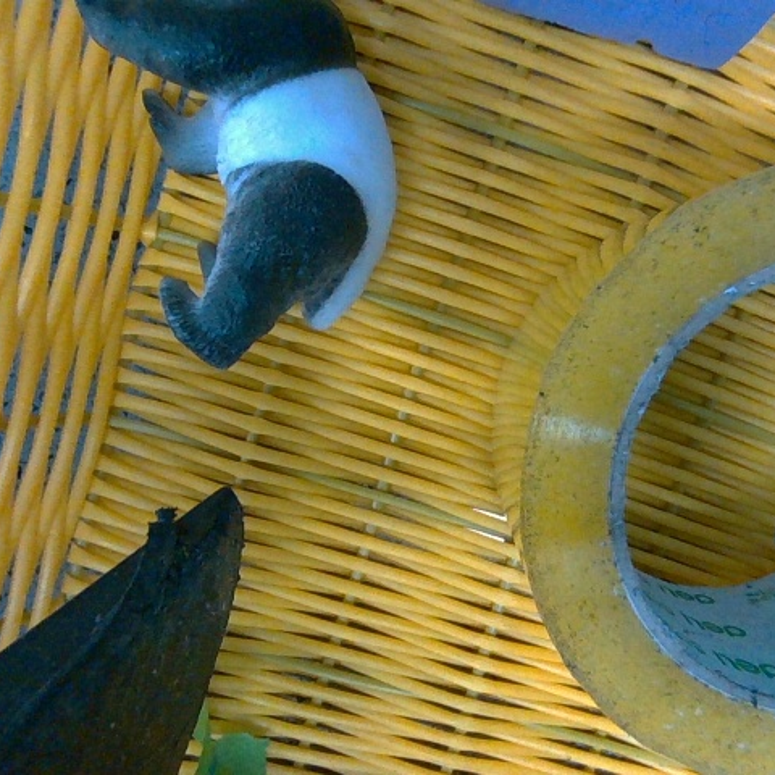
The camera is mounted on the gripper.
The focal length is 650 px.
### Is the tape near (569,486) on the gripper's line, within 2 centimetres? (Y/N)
Y

